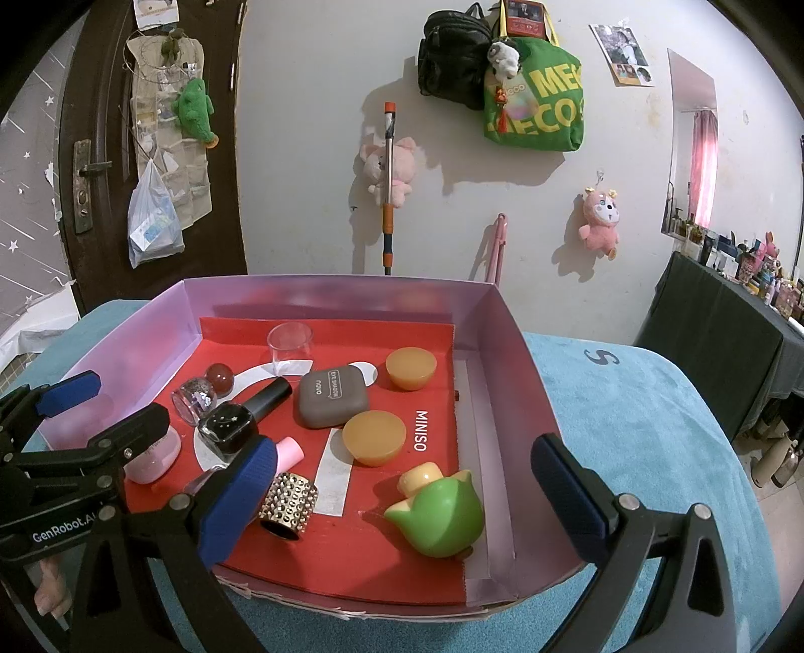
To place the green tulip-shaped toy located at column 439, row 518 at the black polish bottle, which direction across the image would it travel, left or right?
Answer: Left.
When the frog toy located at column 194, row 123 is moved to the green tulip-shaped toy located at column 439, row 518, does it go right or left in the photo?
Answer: Right.
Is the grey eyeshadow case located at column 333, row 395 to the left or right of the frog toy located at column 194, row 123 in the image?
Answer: Right.
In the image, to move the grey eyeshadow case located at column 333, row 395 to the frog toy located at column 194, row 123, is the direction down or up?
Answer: Up.
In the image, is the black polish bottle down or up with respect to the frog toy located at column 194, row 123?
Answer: Down.
